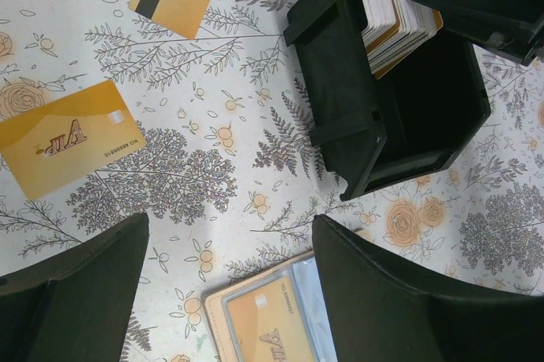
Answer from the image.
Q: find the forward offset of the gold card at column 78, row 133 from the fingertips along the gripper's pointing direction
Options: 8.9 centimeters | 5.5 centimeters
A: 8.9 centimeters
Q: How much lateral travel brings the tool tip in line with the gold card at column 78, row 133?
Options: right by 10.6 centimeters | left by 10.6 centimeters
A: left by 10.6 centimeters
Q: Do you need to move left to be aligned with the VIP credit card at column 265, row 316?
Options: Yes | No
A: No
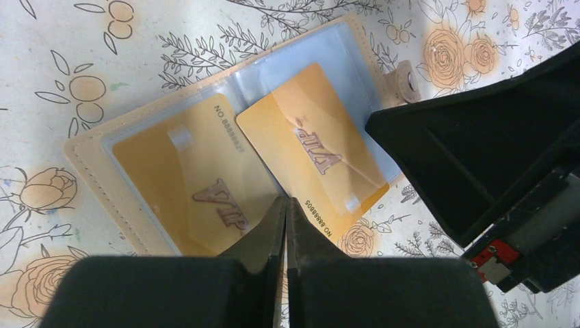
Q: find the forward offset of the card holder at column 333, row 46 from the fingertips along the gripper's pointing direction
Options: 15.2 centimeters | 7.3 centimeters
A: 7.3 centimeters
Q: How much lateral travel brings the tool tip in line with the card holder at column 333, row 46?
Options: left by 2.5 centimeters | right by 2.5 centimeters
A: right by 2.5 centimeters
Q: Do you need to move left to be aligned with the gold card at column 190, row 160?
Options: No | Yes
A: Yes
